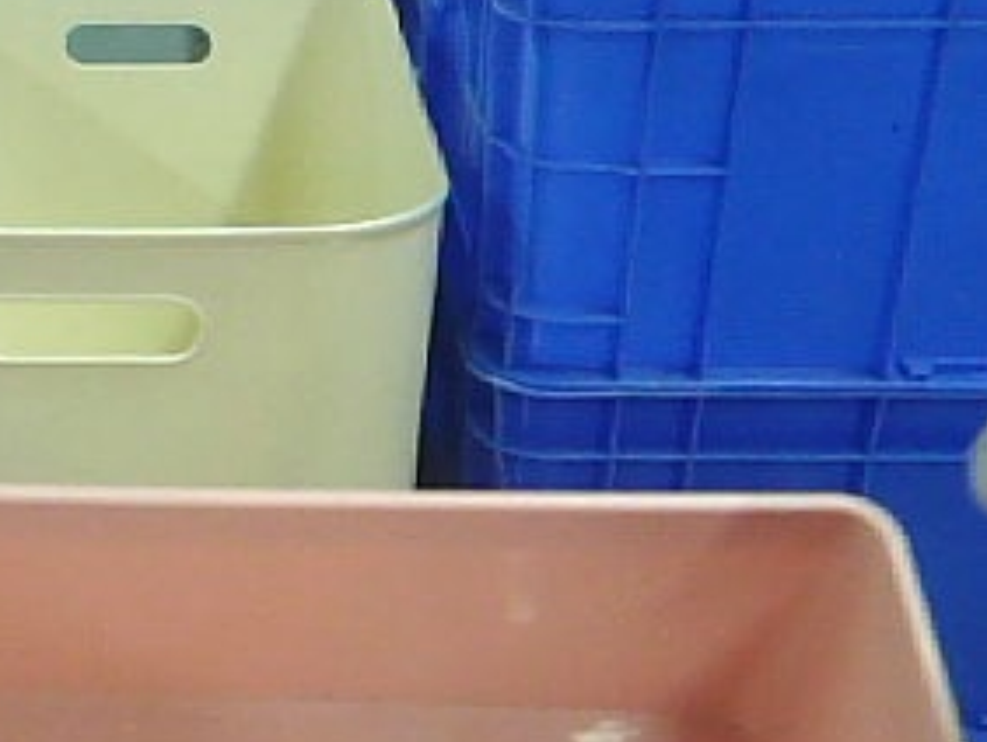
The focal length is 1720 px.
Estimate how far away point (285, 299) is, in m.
0.575
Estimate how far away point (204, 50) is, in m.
0.897
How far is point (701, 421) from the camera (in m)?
0.622
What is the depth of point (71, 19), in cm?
88.9
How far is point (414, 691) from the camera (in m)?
0.491
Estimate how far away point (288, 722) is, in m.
0.496
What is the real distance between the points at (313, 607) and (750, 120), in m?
0.243
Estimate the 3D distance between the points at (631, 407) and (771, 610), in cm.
16.9
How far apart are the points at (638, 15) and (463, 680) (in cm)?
22.5
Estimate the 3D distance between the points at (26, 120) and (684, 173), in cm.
42.9
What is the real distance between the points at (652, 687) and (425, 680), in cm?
6.4
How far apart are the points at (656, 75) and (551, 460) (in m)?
0.144
